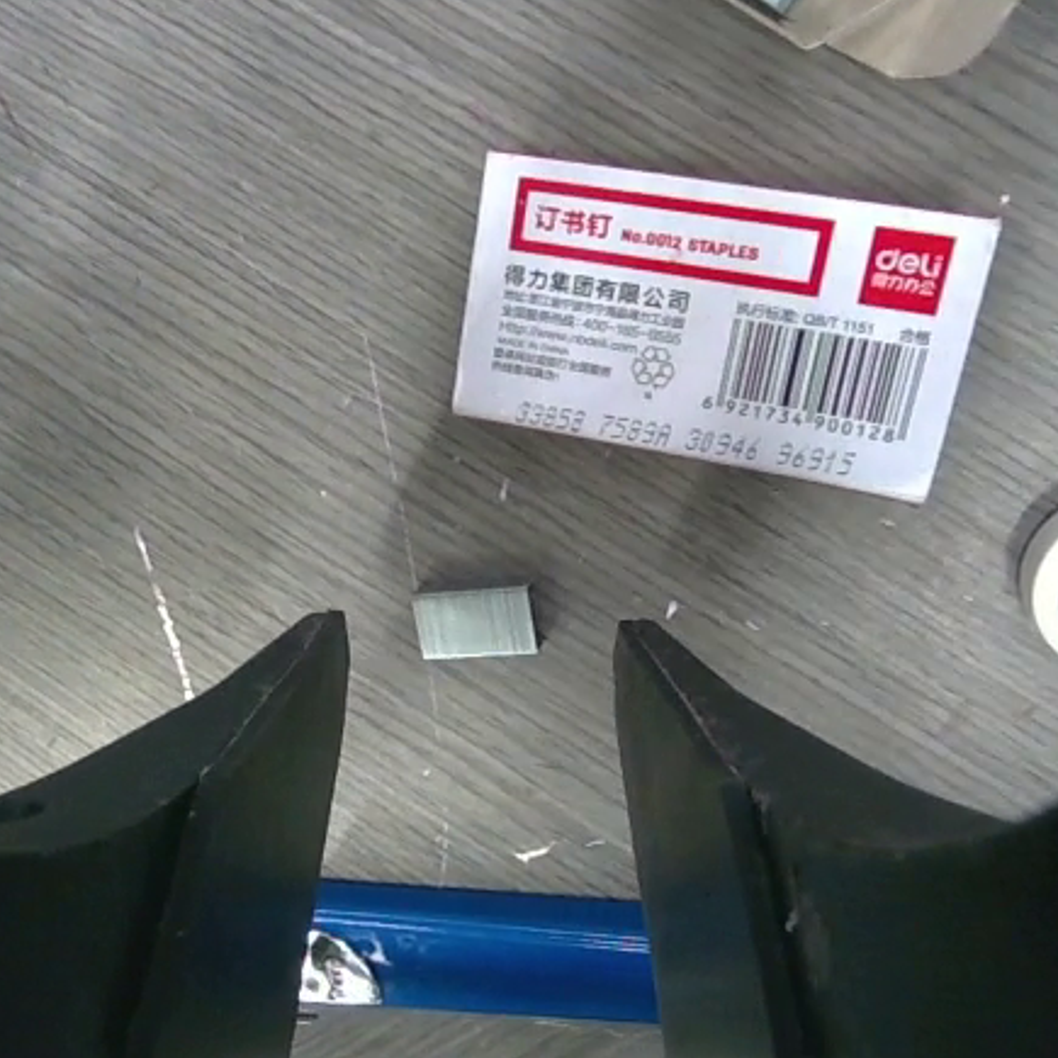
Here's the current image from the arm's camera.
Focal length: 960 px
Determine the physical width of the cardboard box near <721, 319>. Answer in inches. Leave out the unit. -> 1.5
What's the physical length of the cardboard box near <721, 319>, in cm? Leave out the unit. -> 6.8
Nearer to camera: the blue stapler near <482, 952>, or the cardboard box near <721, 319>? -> cardboard box
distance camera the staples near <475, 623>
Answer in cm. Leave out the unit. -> 17.1
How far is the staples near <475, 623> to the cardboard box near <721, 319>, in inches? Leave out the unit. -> 2.8
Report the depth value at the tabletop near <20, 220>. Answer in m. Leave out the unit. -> 0.170
